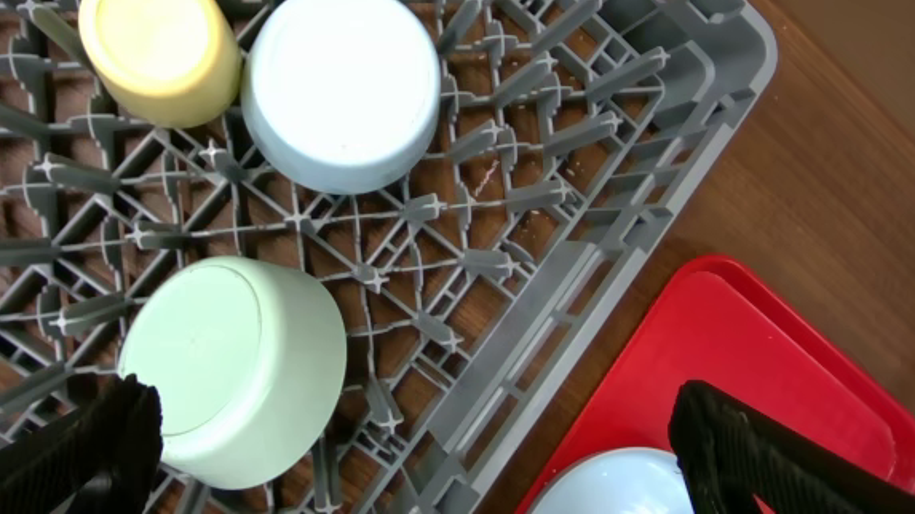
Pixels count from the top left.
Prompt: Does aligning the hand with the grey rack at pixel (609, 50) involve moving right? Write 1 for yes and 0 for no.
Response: 1

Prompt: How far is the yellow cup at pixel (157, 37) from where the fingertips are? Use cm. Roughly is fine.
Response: 20cm

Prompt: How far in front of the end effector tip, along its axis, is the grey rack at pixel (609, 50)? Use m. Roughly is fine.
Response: 0.34m

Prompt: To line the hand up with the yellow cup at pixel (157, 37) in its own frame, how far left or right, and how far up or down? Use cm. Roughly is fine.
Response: left by 11cm, up by 5cm

